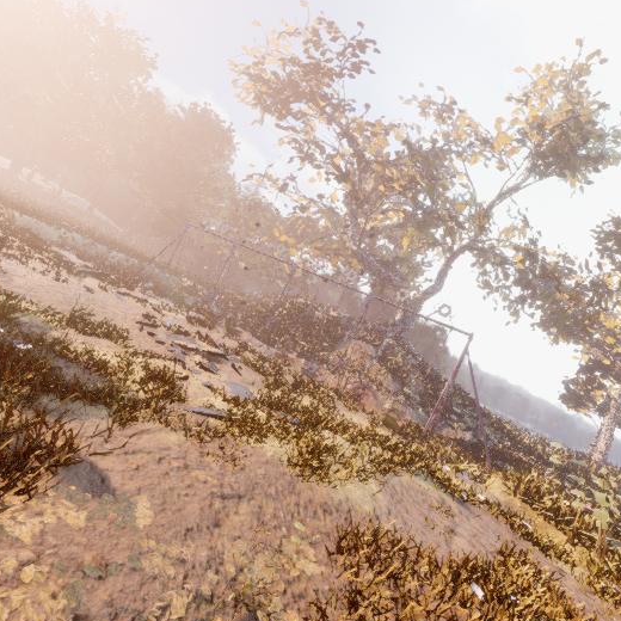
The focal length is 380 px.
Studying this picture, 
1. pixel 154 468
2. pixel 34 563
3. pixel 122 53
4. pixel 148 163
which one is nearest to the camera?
pixel 34 563

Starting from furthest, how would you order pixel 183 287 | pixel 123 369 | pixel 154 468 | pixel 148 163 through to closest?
pixel 148 163, pixel 183 287, pixel 123 369, pixel 154 468

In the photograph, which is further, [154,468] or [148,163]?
[148,163]

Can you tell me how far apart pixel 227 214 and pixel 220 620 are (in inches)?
2880

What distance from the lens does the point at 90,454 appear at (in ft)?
18.5

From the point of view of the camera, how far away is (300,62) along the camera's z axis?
29083 mm

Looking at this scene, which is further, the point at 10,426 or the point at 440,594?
the point at 440,594

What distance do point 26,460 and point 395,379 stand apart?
26.5m

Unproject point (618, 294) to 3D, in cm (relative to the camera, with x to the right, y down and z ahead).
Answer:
(3259, -181, 4154)

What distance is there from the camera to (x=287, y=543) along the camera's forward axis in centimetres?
639

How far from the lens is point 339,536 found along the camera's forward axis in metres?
7.05

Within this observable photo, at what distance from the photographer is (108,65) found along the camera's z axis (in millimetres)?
67180

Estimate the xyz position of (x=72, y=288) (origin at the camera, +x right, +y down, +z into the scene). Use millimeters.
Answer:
(-9737, -925, 15277)

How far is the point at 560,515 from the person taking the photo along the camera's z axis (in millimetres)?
13915

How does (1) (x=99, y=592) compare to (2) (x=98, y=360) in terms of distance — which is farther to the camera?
(2) (x=98, y=360)

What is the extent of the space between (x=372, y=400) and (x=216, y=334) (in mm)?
11117

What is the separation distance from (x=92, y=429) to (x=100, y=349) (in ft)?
14.6

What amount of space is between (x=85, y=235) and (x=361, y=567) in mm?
36729

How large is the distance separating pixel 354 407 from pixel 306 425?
9.28 m

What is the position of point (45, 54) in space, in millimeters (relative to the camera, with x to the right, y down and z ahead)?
(-40585, -39303, 55645)

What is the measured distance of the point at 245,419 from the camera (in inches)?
373

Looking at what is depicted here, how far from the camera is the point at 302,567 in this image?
613 centimetres

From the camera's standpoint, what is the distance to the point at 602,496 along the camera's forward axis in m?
12.0
